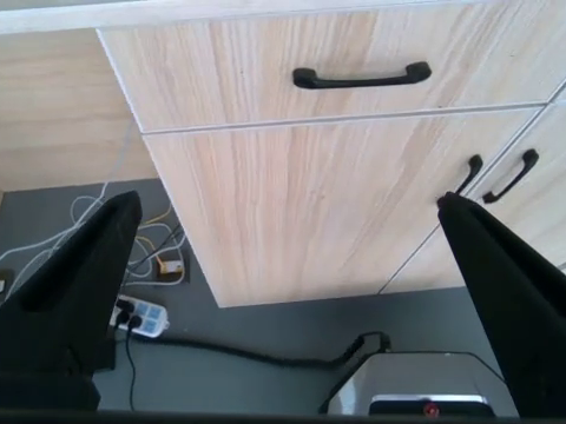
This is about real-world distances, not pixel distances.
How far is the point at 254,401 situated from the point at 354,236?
53.2 centimetres

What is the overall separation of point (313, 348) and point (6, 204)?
995 mm

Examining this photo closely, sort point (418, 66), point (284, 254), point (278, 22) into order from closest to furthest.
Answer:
point (278, 22) → point (418, 66) → point (284, 254)

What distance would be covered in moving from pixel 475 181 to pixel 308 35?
369 millimetres

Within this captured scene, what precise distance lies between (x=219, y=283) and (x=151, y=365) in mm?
348

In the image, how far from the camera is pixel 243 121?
410 mm

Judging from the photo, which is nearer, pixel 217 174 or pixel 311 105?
pixel 311 105

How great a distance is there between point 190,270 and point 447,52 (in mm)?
890

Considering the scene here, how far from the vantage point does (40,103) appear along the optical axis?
3.000 ft

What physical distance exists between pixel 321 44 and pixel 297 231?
366mm

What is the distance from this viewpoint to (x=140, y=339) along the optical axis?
3.336ft

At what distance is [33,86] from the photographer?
2.863ft

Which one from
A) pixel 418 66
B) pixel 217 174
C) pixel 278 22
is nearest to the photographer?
pixel 278 22

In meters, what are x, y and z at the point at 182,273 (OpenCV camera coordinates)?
(-0.280, 0.171, 1.081)

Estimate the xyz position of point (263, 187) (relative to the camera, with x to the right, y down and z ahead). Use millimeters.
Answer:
(-27, -32, 527)

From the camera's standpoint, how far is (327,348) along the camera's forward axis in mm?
1028

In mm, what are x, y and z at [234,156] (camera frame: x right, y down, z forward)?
(-58, -65, 458)

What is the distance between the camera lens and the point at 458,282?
3.457 feet

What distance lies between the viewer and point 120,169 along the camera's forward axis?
1150mm

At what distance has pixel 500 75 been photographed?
0.399m

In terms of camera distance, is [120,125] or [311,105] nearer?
[311,105]

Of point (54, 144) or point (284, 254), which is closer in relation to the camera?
point (284, 254)

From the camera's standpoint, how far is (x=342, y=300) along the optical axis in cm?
108.3
